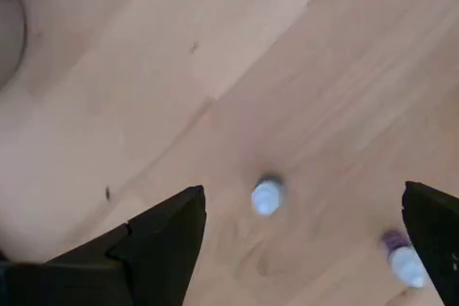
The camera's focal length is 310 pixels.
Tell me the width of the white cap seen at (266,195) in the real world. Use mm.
22 millimetres.
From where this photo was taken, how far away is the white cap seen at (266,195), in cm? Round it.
19 centimetres.
